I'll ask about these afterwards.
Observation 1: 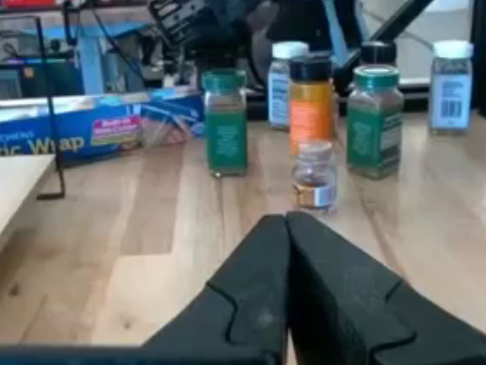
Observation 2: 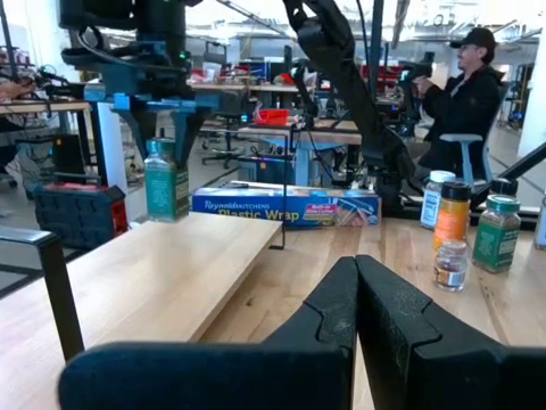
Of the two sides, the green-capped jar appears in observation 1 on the right.
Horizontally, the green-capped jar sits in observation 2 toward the right.
